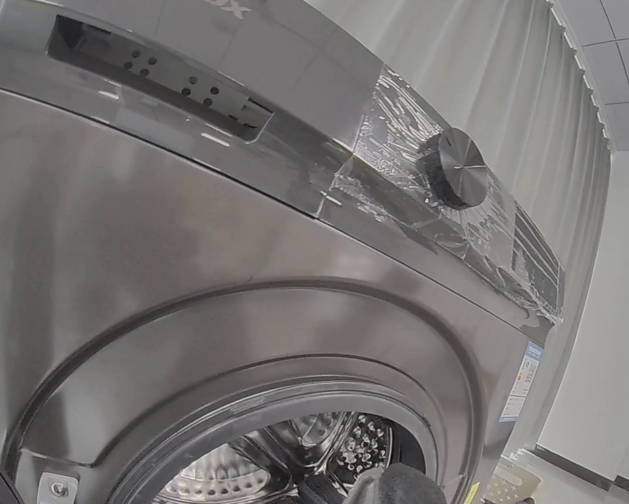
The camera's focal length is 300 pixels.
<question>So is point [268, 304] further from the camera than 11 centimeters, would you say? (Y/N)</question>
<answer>Y</answer>
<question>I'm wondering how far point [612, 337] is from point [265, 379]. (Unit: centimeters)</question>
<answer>~254.3 centimeters</answer>
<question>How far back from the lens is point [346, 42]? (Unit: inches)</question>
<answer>~6.8 inches</answer>
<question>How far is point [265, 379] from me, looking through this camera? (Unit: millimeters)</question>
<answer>~169 millimeters</answer>
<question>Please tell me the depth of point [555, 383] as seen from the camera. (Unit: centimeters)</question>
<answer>~158.9 centimeters</answer>
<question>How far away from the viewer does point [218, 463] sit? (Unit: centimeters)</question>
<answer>~43.3 centimeters</answer>
